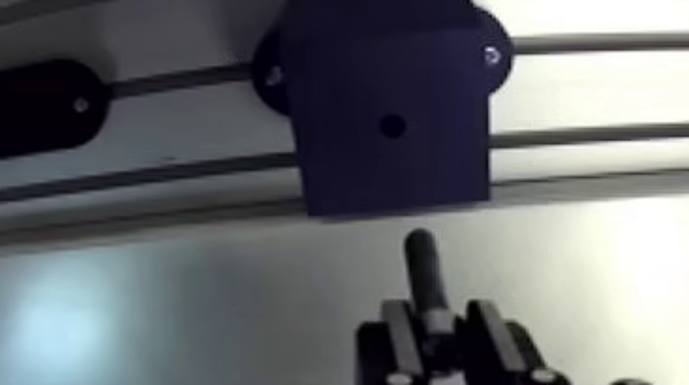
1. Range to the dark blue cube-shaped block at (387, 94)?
That's 263 millimetres.
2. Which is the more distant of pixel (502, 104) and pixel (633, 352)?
Pixel (633, 352) sits farther back.
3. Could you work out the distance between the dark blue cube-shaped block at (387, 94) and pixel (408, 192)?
It comes to 43 millimetres.
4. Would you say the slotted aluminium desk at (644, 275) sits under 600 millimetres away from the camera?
Yes
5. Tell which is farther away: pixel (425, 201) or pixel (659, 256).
The more distant is pixel (659, 256).
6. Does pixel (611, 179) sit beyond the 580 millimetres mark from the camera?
No
